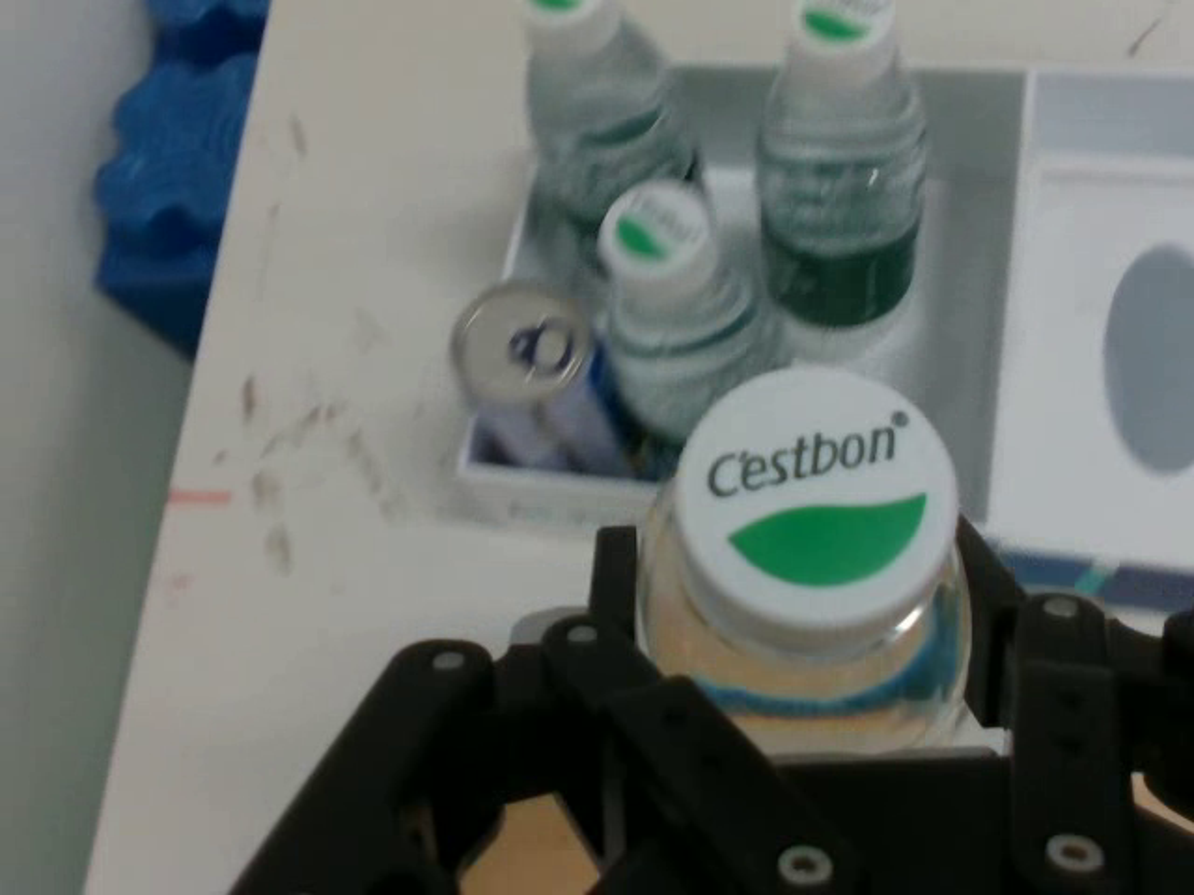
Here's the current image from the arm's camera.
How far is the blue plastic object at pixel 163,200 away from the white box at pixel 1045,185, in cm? 50.2cm
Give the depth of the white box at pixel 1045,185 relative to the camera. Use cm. 41.6cm
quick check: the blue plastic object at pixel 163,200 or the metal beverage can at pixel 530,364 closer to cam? The metal beverage can
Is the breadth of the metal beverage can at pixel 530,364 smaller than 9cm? Yep
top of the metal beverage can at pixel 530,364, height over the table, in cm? 13.3cm
